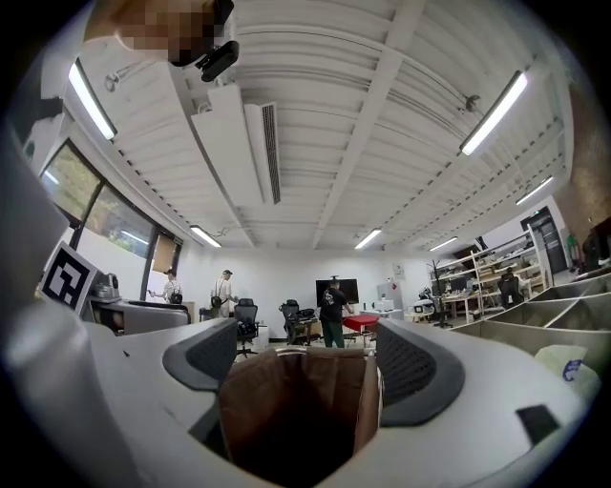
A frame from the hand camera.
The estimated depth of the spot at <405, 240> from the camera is 4.59 meters.
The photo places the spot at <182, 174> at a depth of 1.70 meters.
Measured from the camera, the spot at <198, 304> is 3.47 meters away.
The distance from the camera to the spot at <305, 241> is 4.40 meters.
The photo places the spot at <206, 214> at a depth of 2.74 meters.
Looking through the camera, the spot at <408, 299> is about 4.24 meters away.
